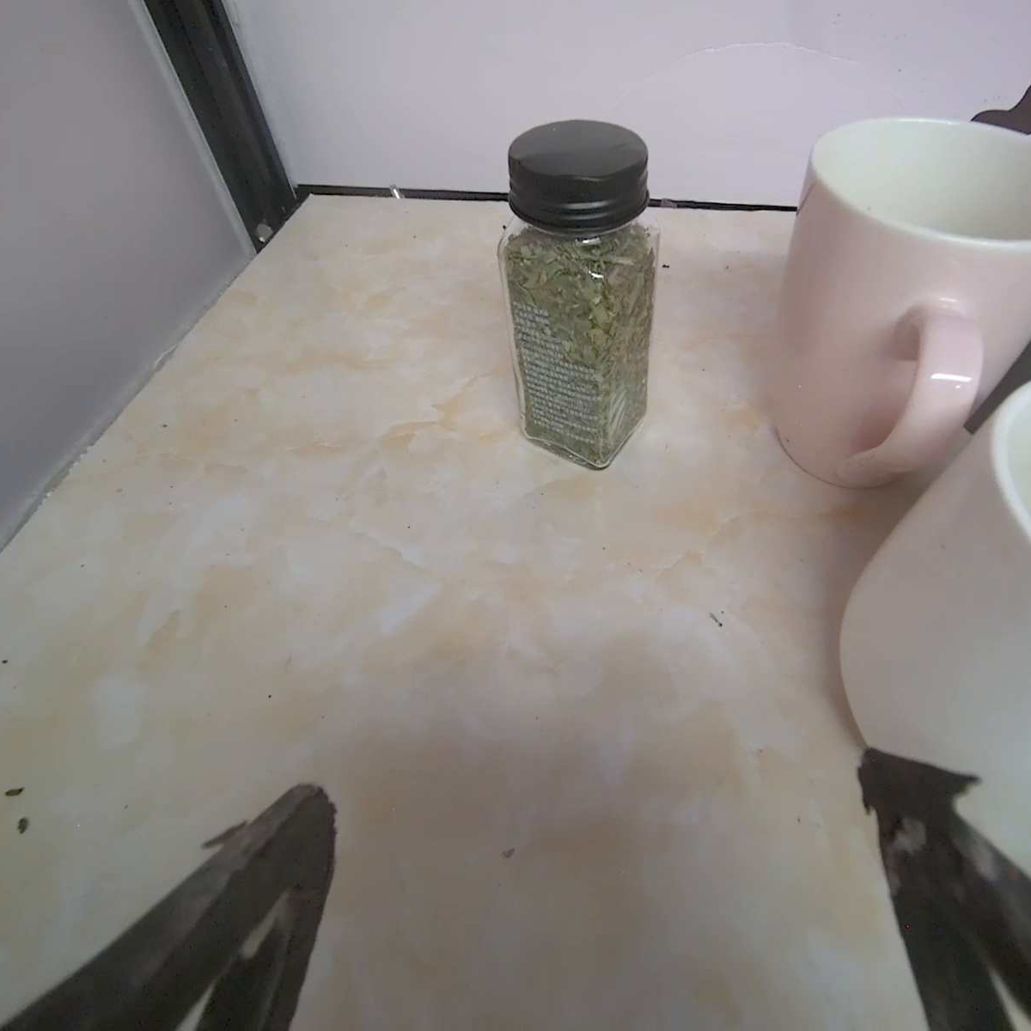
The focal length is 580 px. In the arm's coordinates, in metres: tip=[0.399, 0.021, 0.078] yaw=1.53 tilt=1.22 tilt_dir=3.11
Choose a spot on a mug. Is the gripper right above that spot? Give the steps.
Mug: pixel (894, 345)
Spot straight below the gripper: (597, 908)
Gap right in the image ≈ 0.086 m
Gap up in the image ≈ 0.112 m
Image right, in the arm's axes = (cos(yaw), sin(yaw)) = (cos(1.53), sin(1.53)) = (0.041, 0.999)
Image up, in the arm's axes = (-sin(yaw), cos(yaw)) = (-0.999, 0.041)
Move = gap right × image right + gap up × image up = 0.086 × (0.041, 0.999) + 0.112 × (-0.999, 0.041) = (-0.108, 0.091) m
Target = tip + move = (0.399, 0.021) + (-0.108, 0.091) = (0.291, 0.112) m
Length of the move = √((-0.108)² + 0.091²) = 0.141 m
Lined up (within 0.02 m)? 0.141 ≥ 0.02, so no
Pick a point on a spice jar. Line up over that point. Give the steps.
Spice jar: pixel (580, 241)
Spot straight below the gripper: (597, 908)
Gap right in the image ≈ -0.004 m
Gap up in the image ≈ 0.138 m
Image right, in the arm's axes = (cos(yaw), sin(yaw)) = (cos(1.53), sin(1.53)) = (0.041, 0.999)
Image up, in the arm's axes = (-sin(yaw), cos(yaw)) = (-0.999, 0.041)
Move = gap right × image right + gap up × image up = -0.004 × (0.041, 0.999) + 0.138 × (-0.999, 0.041) = (-0.138, 0.002) m
Target = tip + move = (0.399, 0.021) + (-0.138, 0.002) = (0.261, 0.023) m
Length of the move = √((-0.138)² + 0.002²) = 0.138 m
Lined up before moving (within 0.02 m)? 0.138 ≥ 0.02, so no
